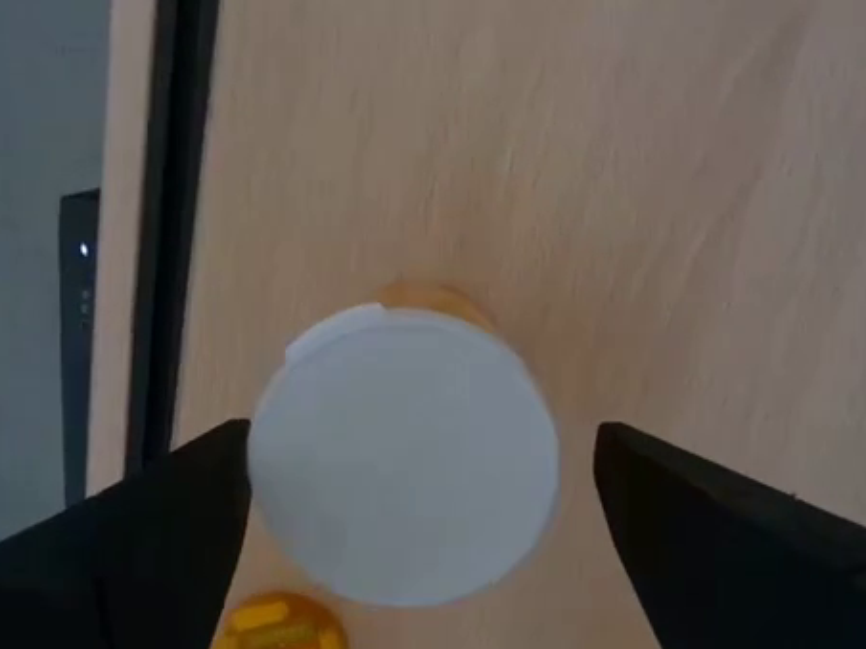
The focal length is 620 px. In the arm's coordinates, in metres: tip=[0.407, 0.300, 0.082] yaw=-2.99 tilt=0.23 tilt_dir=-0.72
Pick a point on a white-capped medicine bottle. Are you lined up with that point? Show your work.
White-capped medicine bottle: pixel (407, 456)
Where the gripper would land: (438, 454)
Gap right in the picture ≈ -0.003 m
Gap up in the picture ≈ 0.010 m
Picture right, in the arm's axes = (cos(yaw), sin(yaw)) = (cos(-2.99), sin(-2.99)) = (-0.989, -0.151)
Picture up, in the arm's axes = (-sin(yaw), cos(yaw)) = (0.151, -0.989)
Move = gap right * picture right + gap up * picture up = -0.003 * (-0.989, -0.151) + 0.010 * (0.151, -0.989) = (0.004, -0.009) m
Target = tip + move = (0.407, 0.300) + (0.004, -0.009) = (0.411, 0.291) m
Distance to move = sqrt(0.004^2 + (-0.009)^2) = 0.010 m
Lined up (within 0.02 m)? 0.010 < 0.02, so yes
